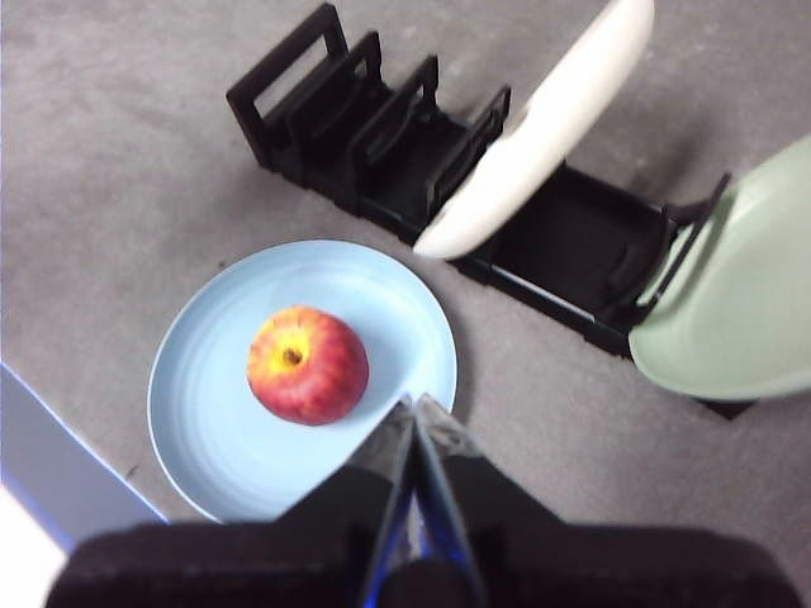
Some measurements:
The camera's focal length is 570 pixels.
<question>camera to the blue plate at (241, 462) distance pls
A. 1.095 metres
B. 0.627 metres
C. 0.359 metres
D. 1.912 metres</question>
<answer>C</answer>
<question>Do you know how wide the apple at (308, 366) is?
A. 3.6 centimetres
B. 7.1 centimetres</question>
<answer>B</answer>
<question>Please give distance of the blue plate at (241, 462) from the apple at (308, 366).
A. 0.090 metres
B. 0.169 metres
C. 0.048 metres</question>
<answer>A</answer>
